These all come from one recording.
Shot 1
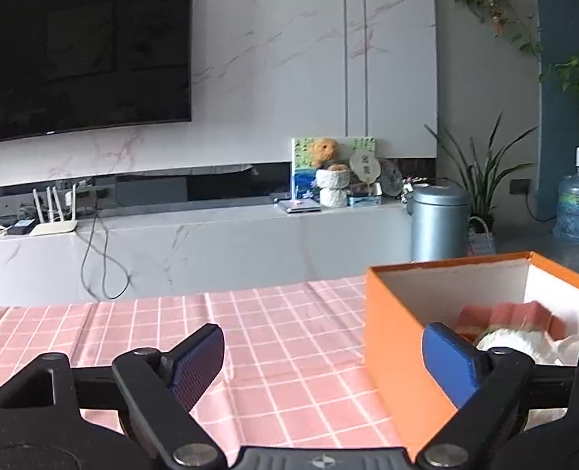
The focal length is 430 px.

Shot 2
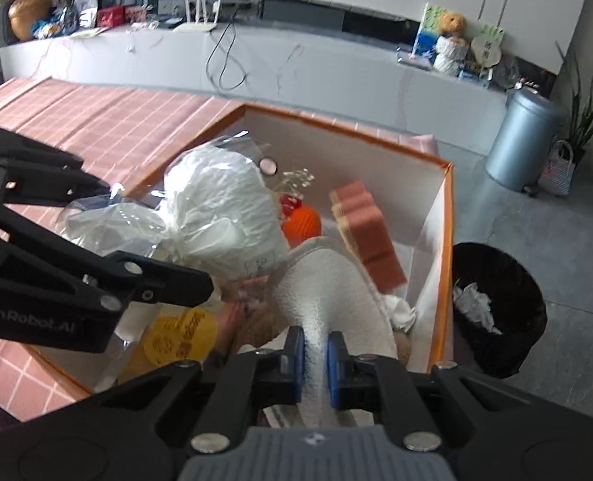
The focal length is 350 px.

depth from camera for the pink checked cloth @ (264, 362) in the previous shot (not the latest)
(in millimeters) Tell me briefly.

Roughly 472 mm.

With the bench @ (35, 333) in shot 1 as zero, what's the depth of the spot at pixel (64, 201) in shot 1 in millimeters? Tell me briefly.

Close to 1119 mm.

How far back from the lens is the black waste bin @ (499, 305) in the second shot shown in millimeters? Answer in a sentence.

It's about 684 mm away.

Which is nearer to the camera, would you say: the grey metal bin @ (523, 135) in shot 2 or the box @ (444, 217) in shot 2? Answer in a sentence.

That would be the box.

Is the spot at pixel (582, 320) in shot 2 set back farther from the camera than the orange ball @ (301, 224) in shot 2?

yes

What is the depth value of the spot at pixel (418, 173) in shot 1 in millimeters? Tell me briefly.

Estimated at 2050 mm.

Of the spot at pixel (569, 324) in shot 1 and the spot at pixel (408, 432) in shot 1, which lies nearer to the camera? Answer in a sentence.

I'd say the spot at pixel (408, 432) in shot 1.

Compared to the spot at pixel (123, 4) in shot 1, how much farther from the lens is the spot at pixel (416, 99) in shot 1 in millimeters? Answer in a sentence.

It's 488 mm deeper.

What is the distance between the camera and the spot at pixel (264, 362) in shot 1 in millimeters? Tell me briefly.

Approximately 472 mm.

